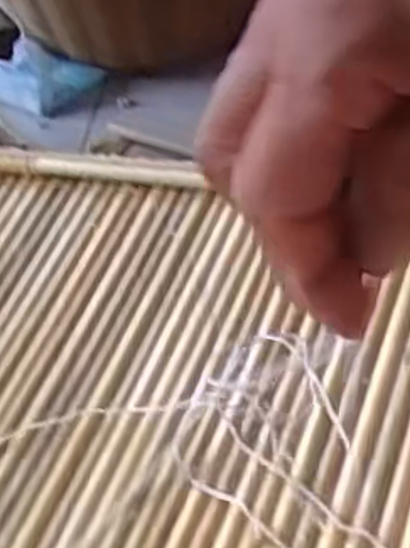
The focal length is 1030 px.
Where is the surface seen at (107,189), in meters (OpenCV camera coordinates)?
(-0.038, -0.033, 0.401)

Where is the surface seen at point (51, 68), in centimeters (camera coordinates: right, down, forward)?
(-14.9, -20.0, 100.3)

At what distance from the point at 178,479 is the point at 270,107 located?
13.5 centimetres

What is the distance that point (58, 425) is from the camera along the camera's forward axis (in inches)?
12.97

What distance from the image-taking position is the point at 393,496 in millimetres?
282

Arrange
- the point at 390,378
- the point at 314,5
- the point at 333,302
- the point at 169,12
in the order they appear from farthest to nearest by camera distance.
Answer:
1. the point at 169,12
2. the point at 390,378
3. the point at 333,302
4. the point at 314,5

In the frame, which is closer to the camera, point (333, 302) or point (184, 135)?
point (333, 302)

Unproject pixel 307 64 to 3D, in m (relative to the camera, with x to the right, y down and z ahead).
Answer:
(0.020, -0.041, 0.201)

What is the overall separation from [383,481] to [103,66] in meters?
0.773

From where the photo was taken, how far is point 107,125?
3.142ft

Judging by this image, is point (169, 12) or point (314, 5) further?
point (169, 12)

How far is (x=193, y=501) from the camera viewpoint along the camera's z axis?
30.0cm

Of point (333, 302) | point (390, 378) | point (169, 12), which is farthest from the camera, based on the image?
point (169, 12)

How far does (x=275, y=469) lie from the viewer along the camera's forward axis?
296 mm

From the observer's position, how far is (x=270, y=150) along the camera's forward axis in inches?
8.29

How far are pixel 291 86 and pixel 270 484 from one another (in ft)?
0.429

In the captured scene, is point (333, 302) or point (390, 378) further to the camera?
point (390, 378)

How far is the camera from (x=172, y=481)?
0.305 metres

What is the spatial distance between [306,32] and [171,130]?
779 millimetres

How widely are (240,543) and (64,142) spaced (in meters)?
0.742

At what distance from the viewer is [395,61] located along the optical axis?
7.72 inches

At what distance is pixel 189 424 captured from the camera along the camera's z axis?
0.310 m
